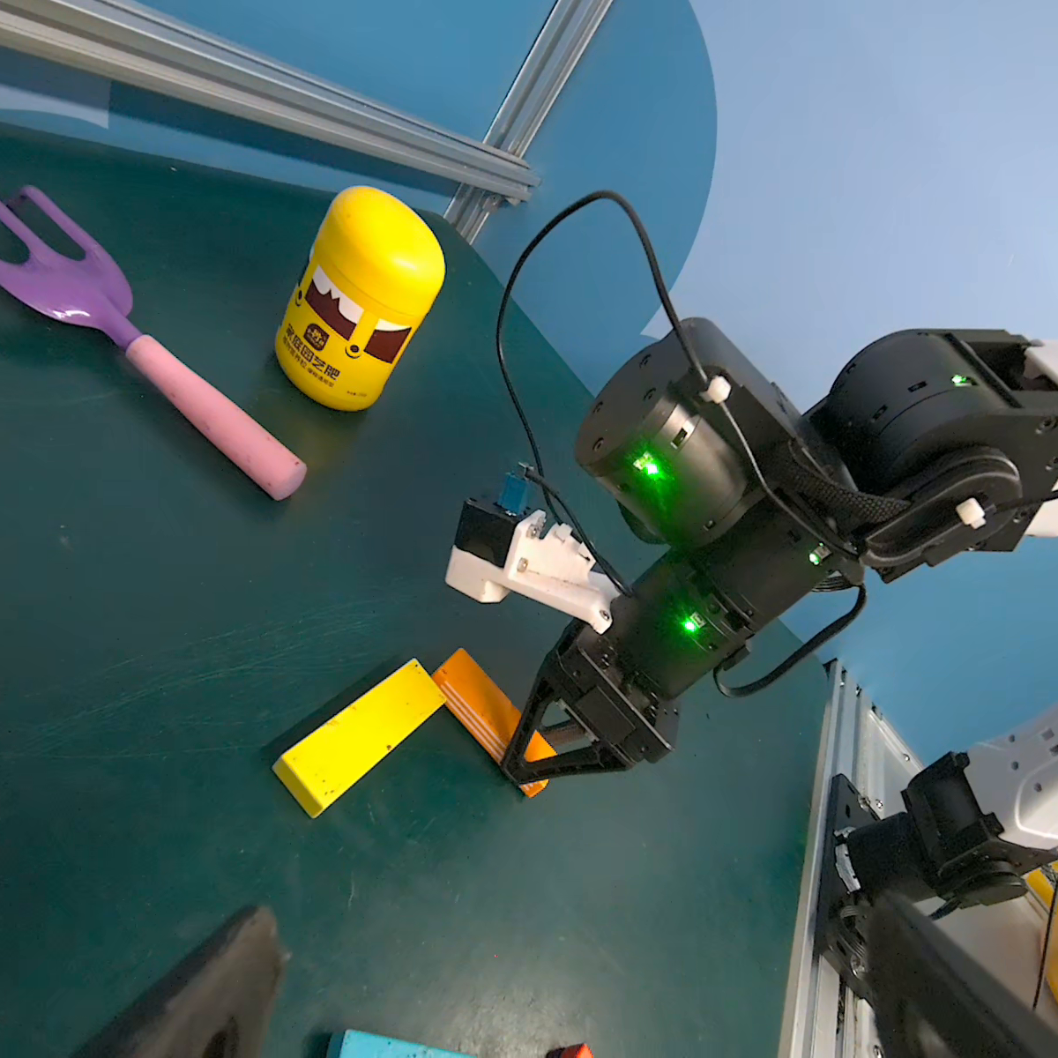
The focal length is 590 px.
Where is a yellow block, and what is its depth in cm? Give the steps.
Position in the image: (327, 762)
Opposite edges: (291, 792), (427, 674)
Size in the image = sqrt((427 - 291)**2 + (792 - 674)**2) = 180 px
Physical size ~ 8.1 cm
Distance from the camera = focal length * physical size / size in the image = 590 * 8.1 / 180 = 26.6 cm
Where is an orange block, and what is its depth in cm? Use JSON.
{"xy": [480, 703], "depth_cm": 32.4}
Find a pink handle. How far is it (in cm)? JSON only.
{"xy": [209, 409], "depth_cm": 30.4}
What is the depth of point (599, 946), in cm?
31.0
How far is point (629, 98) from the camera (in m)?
0.603
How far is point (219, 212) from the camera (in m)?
0.418
